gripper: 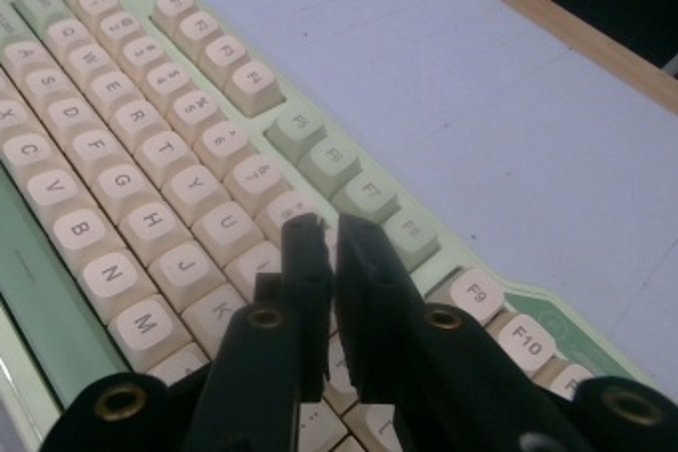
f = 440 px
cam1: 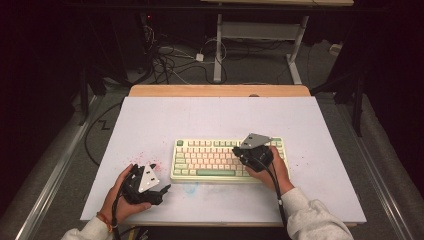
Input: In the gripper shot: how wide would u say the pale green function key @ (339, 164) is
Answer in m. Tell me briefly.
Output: Something like 0.017 meters.
